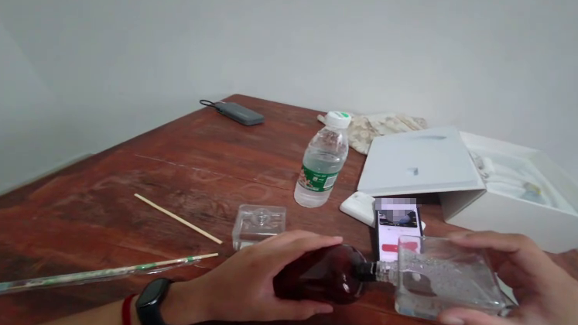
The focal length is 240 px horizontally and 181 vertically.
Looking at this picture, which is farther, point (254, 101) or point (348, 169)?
point (254, 101)

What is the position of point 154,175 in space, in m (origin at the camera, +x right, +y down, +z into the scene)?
(-0.245, 0.035, 0.472)

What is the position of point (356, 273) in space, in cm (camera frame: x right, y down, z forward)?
(6.5, 14.3, 21.3)

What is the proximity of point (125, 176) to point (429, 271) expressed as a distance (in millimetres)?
507

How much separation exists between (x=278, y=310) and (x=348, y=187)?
0.345 metres

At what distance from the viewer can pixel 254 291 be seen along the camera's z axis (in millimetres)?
208

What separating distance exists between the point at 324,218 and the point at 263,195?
0.127 metres

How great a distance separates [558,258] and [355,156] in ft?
1.537

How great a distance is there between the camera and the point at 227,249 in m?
0.337

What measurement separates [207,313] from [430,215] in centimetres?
44.0

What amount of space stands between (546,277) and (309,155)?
29.4cm

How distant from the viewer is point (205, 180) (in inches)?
18.79

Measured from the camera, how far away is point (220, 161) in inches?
21.14

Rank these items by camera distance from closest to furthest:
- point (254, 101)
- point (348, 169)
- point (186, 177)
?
point (186, 177)
point (348, 169)
point (254, 101)

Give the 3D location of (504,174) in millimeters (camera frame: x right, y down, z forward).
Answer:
(484, 34, 496)

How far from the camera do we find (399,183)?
45.0 centimetres

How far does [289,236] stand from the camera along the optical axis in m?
0.246

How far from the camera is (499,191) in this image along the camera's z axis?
0.447 metres

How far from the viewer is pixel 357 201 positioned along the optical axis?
1.401 ft

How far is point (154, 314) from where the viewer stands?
0.654 feet

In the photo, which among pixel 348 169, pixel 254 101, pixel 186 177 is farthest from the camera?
pixel 254 101
